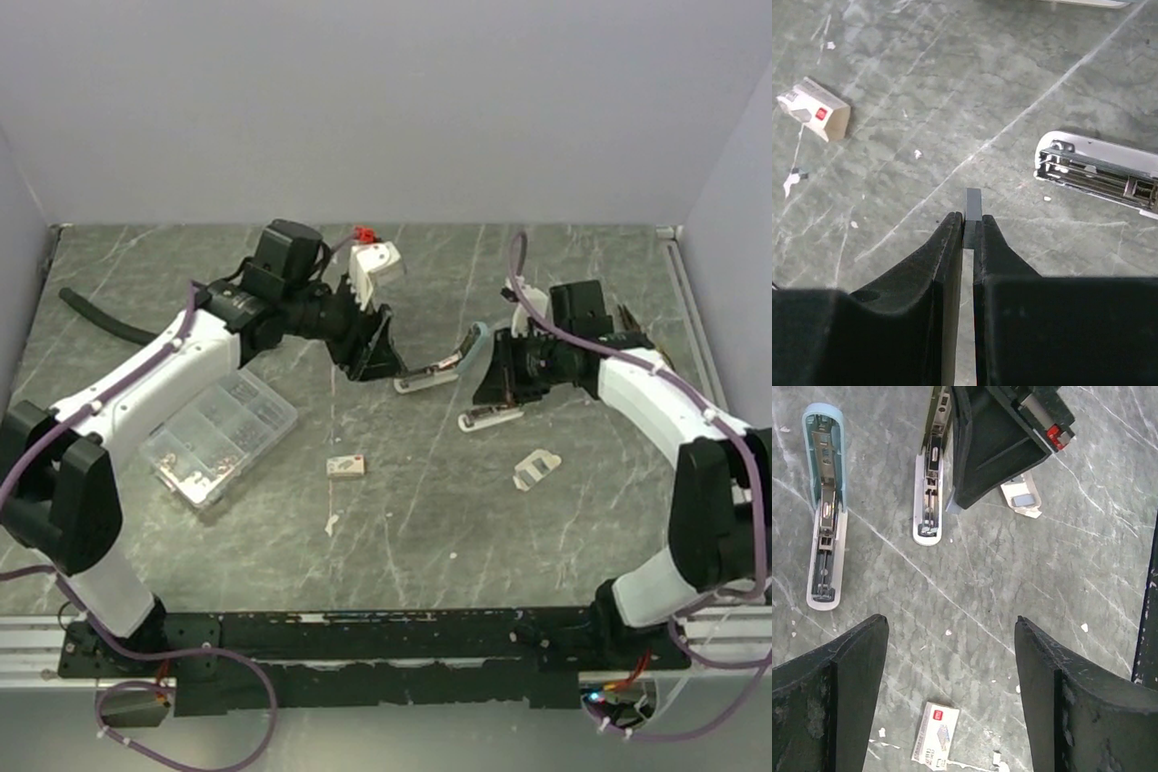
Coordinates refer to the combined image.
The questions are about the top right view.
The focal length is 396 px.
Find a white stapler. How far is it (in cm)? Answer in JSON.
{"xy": [1130, 178], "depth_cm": 18.4}
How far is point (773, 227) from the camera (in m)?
0.39
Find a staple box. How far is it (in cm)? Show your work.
Location: (815, 108)
Endpoints: (790, 90), (846, 129)
Size in pixels = sqrt((846 - 790)**2 + (129 - 90)**2) = 68 px
Real size ~ 5.2 cm
Depth = focal length * real size / size in pixels = 396 * 5.2 / 68 = 30.3 cm
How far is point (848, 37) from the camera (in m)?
0.29
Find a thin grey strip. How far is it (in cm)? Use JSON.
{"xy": [972, 203], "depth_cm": 15.1}
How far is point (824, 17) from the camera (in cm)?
29.9
